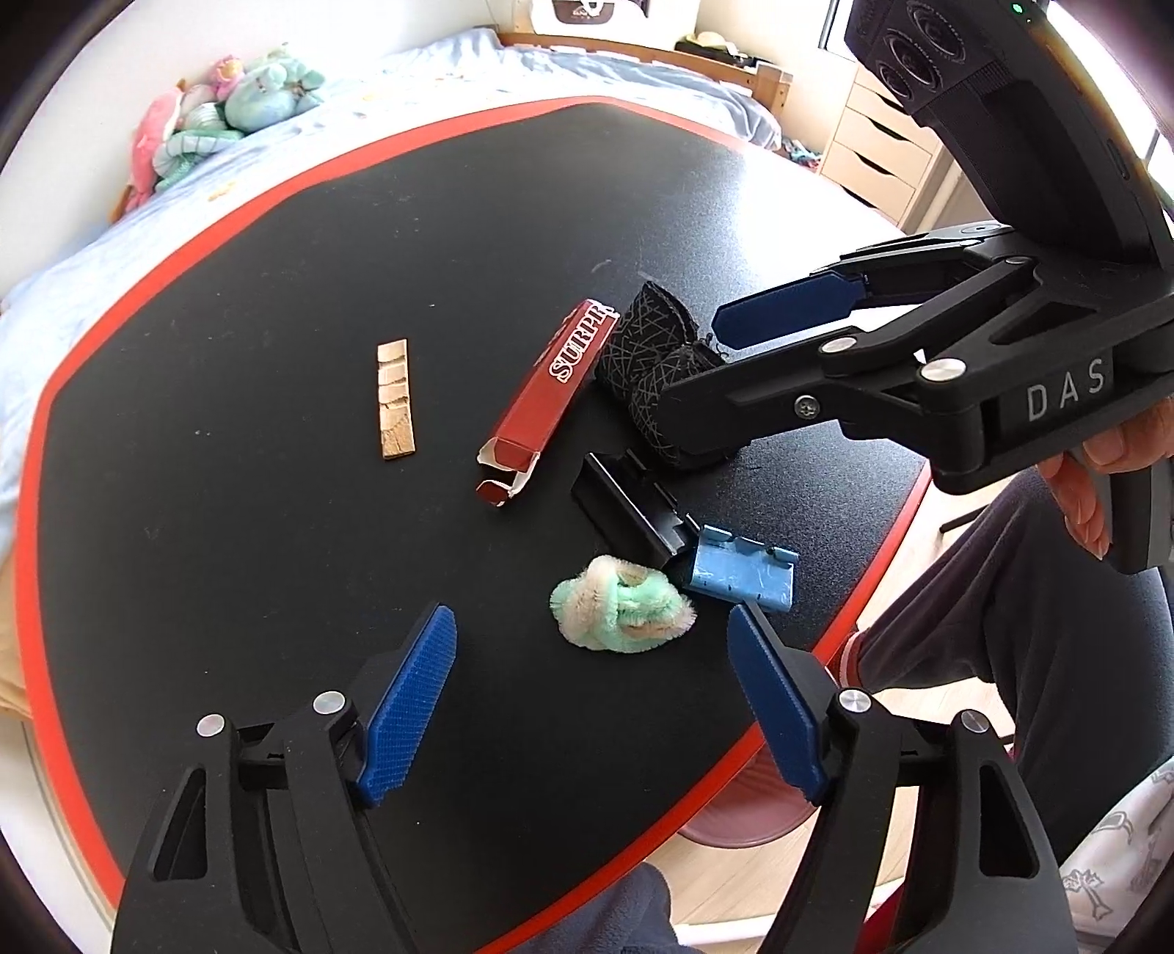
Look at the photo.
nearer of the pink waste bin and the black table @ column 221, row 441: the black table
the green fluffy wad width estimate: 1.3 inches
closer to camera (the green fluffy wad vs the wooden strip): the green fluffy wad
d(the wooden strip @ column 395, row 401, the black table): 3.5 inches
